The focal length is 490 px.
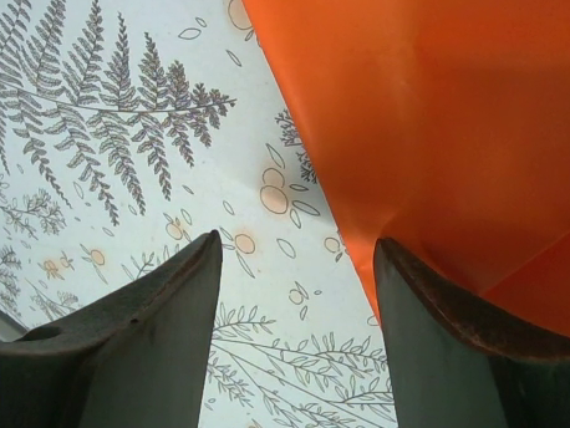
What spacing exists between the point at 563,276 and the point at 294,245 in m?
0.082

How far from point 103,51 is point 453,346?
6.28 inches

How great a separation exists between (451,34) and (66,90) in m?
0.153

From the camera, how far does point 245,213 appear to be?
17.3cm

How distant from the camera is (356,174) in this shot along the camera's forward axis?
137mm

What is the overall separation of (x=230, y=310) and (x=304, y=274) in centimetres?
4.3

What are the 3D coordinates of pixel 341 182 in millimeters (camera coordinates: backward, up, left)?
(-141, 9, -16)

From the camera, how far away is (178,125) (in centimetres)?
17.3

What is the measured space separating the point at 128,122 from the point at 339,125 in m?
0.091

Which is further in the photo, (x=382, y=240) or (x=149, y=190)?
(x=149, y=190)

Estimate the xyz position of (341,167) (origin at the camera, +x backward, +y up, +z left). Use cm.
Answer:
(-13.9, 1.3, -1.6)

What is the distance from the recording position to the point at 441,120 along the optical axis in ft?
0.387

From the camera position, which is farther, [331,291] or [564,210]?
[331,291]

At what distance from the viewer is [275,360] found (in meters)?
0.196

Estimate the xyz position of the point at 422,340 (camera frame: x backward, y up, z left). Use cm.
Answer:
(-9.1, -2.3, -2.6)

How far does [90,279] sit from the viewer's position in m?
0.241

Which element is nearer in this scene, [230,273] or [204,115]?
[204,115]

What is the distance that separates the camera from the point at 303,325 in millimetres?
181

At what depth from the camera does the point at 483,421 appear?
0.062m

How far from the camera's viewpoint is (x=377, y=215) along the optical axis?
140mm

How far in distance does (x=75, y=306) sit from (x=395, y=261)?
7.76 inches

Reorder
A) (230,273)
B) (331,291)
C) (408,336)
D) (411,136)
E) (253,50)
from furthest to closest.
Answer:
1. (230,273)
2. (331,291)
3. (253,50)
4. (411,136)
5. (408,336)

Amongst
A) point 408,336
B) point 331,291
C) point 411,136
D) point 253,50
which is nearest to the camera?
point 408,336
